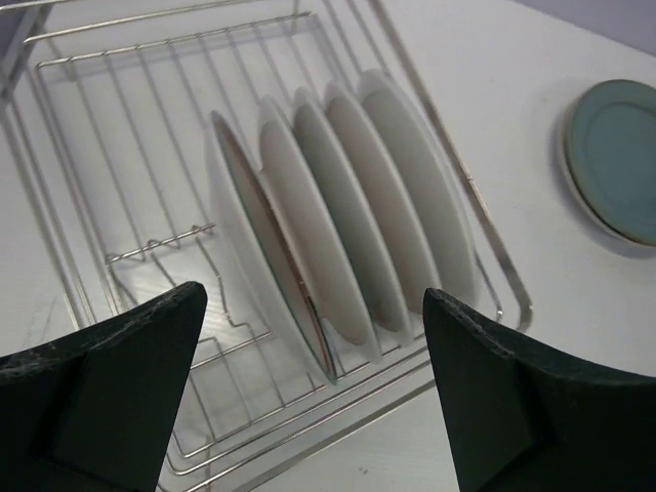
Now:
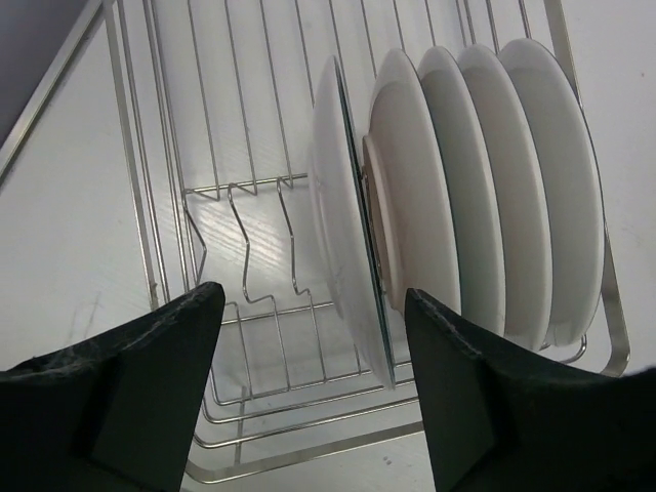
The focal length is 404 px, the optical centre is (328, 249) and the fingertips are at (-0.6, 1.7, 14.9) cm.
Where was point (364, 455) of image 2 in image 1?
[338, 468]
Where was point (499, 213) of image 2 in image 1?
[376, 219]
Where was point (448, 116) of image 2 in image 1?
[318, 142]
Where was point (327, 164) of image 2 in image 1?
[223, 203]
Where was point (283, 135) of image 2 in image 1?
[194, 191]
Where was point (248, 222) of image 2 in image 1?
[178, 277]
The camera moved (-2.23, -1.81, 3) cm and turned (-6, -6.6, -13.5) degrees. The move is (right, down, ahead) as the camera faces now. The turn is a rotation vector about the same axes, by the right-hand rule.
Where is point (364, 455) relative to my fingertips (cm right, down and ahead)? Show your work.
Match in image 1: (338, 468)
Lens distortion: small
With the camera's turn undone = (338, 468) rotated by (6, 6.6, 13.5) degrees = (338, 419)
Parallax in y = 419 - 455 = -36 px
Pixels from centre = 419 - 249 = 170 px
Depth = (focal length × move down - pixels from centre × move ahead) / parallax = (404 × (-1.81) - 170 × 3) / (-36) = (-731.24 - 510) / (-36) = -1241.24 / (-36) = 34.5 cm
Right of the camera ≈ 3.1 cm
Down from the camera ≈ 17.8 cm
From the fingertips = (right, down, depth) - fingertips = (3.1, 17.8, 34.5) - (-0.6, 1.7, 14.9) = (3.7, 16.1, 19.6) cm
Is that point where the fingertips would close? no
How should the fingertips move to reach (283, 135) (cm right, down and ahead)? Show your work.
Match in image 1: (194, 191)
Lens distortion: small
With the camera's turn undone = (194, 191) rotated by (6, 6.6, 13.5) degrees = (263, 125)
Parallax in x = 263 - 283 = -20 px
Pixels from centre = 263 - 328 = -65 px
Depth = (focal length × move right - pixels from centre × move ahead) / parallax = (404 × (-2.23) - (-65) × 3) / (-20) = (-900.92 - (-195)) / (-20) = -705.92 / (-20) = 35.3 cm
Right of the camera = (x - centre x) × depth / focal length = (283 - 328) × 35.3 / 404 = -3.9 cm
Down from the camera = (y - centre y) × depth / focal length = (135 - 249) × 35.3 / 404 = -10.0 cm
From the fingertips = (right, down, depth) - fingertips = (-3.9, -10.0, 35.3) - (-0.6, 1.7, 14.9) = (-3.3, -11.7, 20.4) cm
Is that point where the fingertips would close? no
